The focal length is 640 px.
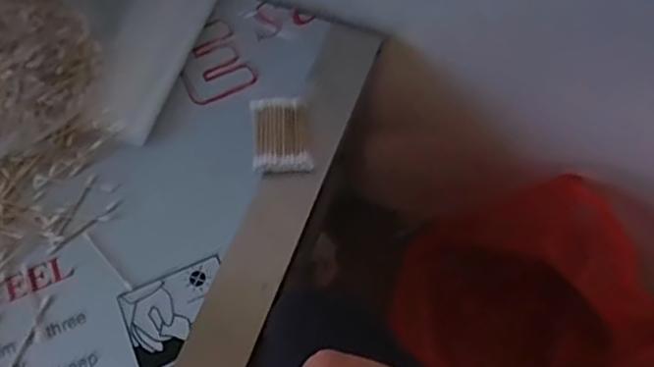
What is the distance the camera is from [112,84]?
625mm

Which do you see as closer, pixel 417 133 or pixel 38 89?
pixel 38 89

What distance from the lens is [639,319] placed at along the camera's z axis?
0.775 meters

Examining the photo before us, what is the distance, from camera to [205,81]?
0.654 m

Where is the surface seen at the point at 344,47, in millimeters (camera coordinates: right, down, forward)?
(18, -139, 658)

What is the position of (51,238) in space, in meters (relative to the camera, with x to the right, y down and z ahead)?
(-0.246, 0.050, 0.574)

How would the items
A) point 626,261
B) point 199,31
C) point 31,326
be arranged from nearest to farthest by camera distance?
point 31,326, point 199,31, point 626,261

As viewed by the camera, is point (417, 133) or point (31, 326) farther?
point (417, 133)

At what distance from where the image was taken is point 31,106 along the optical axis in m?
0.599

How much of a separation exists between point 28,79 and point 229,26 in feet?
0.669

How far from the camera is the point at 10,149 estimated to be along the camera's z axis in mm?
581

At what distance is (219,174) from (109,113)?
0.122m

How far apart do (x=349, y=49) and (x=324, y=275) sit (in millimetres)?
475

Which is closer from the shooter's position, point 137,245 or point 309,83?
point 137,245

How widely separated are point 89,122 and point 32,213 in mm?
99

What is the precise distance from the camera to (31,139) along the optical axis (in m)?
0.590

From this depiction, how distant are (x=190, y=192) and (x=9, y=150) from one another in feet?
0.542

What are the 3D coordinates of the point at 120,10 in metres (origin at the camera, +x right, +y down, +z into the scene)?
(-0.216, -0.181, 0.670)

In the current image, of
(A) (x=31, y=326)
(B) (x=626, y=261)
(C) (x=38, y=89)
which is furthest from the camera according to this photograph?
(B) (x=626, y=261)

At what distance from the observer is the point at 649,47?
55.9 cm

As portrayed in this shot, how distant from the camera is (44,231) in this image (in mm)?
575

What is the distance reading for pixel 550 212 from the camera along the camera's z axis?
809mm

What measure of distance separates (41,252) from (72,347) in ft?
0.301
